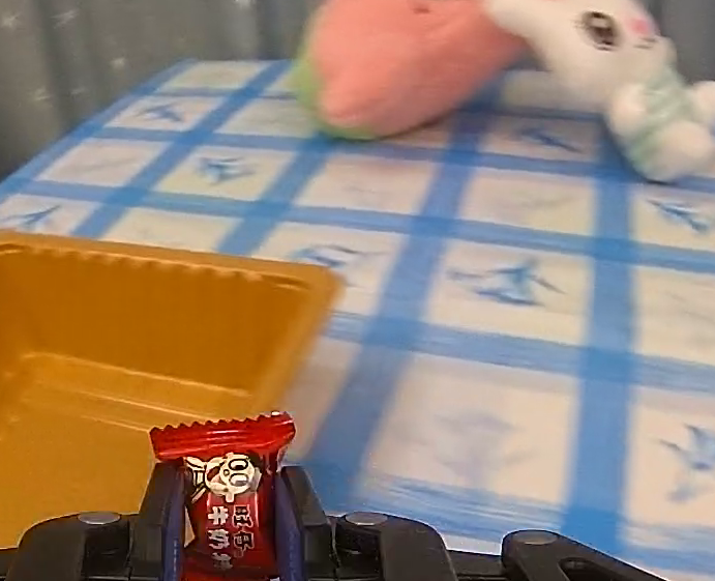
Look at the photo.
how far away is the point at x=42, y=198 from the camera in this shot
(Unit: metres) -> The depth is 0.575 m.
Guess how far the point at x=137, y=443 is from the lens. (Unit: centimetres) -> 36.2 cm, roughly.
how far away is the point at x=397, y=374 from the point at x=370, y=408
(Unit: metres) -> About 0.028 m.
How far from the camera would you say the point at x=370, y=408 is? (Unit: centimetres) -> I'd estimate 37.6 cm.
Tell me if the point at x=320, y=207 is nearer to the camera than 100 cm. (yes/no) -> Yes.
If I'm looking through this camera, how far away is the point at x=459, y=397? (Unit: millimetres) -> Somewhere near 378 mm.
